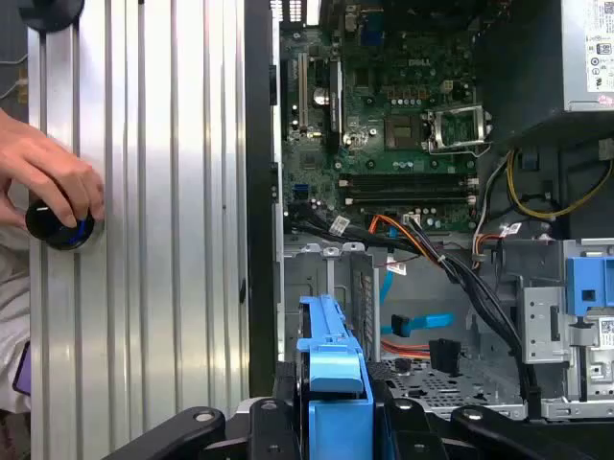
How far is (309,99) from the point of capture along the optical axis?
443 millimetres

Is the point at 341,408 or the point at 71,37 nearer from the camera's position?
the point at 341,408

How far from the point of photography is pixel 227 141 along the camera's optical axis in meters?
0.464

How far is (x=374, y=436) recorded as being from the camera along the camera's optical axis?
0.120m

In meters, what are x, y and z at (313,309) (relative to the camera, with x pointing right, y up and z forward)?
(0.005, -0.043, 0.220)

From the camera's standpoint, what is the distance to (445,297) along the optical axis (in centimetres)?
46.4

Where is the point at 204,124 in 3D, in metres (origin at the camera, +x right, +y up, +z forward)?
(-0.122, 0.135, 0.464)

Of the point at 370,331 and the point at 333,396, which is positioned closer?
the point at 333,396

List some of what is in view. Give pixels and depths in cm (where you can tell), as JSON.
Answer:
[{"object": "black knob", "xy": [58, 224], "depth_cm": 40.9}, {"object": "blue flat wire", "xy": [417, 325]}]

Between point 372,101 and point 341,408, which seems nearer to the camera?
point 341,408

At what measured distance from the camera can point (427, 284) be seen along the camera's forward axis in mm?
464

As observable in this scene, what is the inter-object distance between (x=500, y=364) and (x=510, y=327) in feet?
0.313

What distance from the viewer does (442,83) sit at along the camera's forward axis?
0.446 meters

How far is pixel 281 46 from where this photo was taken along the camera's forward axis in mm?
447

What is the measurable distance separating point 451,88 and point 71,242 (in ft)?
1.548

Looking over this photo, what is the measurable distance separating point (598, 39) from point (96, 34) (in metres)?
0.527

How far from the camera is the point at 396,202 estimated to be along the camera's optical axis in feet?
1.419

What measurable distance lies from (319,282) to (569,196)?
311mm
